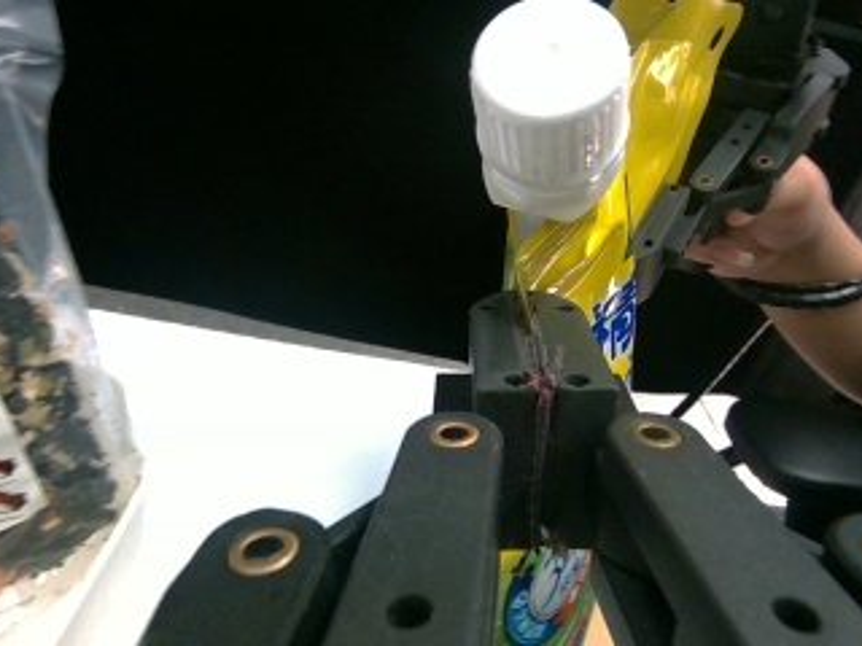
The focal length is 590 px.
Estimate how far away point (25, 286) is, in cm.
19.5
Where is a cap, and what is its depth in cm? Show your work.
Location: (548, 100)
Endpoints: (475, 111), (628, 111)
Apparent span = 628 - 475 = 153 px
True span ~ 2.4 cm
Distance = focal length * true span / apparent span = 590 * 2.4 / 153 = 9.3 cm
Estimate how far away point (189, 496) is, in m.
0.32
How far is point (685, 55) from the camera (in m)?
0.17
